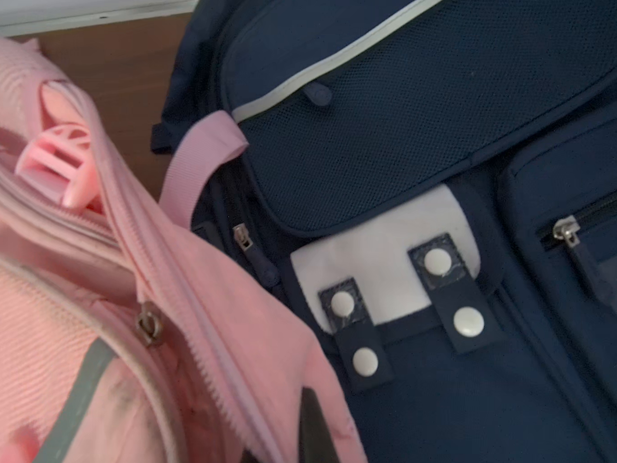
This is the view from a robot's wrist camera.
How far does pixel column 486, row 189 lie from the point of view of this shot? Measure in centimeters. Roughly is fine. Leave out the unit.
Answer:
22
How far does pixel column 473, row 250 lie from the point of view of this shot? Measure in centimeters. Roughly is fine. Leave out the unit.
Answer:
20
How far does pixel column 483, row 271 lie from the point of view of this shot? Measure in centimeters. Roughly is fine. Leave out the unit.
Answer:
20
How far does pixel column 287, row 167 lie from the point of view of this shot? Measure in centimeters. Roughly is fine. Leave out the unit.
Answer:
22
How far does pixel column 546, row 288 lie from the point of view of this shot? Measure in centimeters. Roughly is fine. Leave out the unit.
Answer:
20
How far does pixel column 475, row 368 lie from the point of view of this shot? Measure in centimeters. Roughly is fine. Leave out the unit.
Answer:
19
